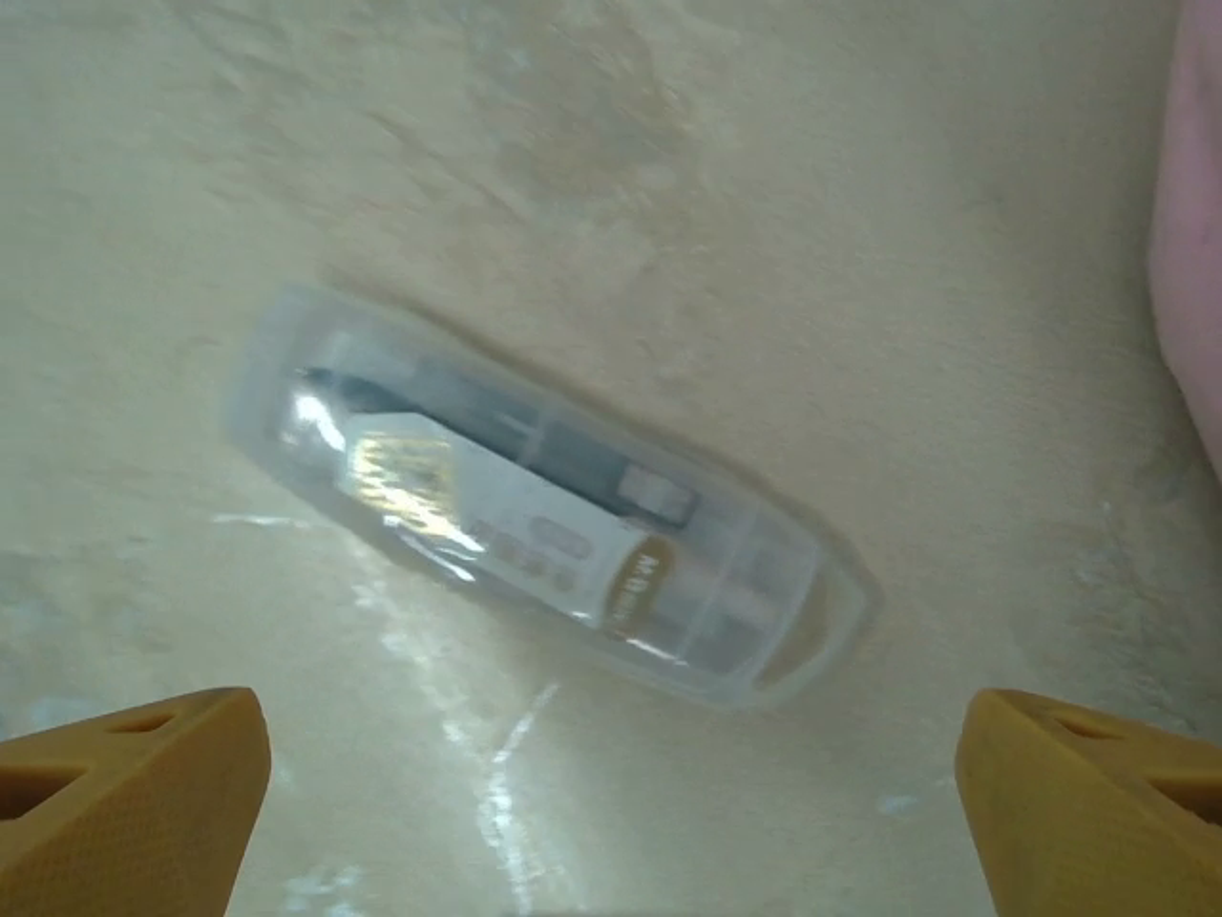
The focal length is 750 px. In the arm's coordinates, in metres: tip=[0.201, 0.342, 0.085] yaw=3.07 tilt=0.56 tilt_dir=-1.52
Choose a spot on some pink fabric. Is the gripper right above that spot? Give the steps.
Pink fabric: at (1186, 253)
Going straight down, the gripper lands at: (637, 636)
Offset right in the image ~ 0.110 m
Offset up in the image ~ 0.079 m
Image right, in the arm's axes = (cos(yaw), sin(yaw)) = (cos(3.07), sin(3.07)) = (-0.997, 0.072)
Image up, in the arm's axes = (-sin(yaw), cos(yaw)) = (-0.072, -0.997)
Move = offset right * image right + offset up * image up = 0.110 * (-0.997, 0.072) + 0.079 * (-0.072, -0.997) = (-0.115, -0.071) m
New position = tip + move = (0.201, 0.342) + (-0.115, -0.071) = (0.086, 0.271) m
Distance to move = sqrt((-0.115)**2 + (-0.071)**2) = 0.135 m
Lined up (within 0.02 m)? 0.135 >= 0.02, so no
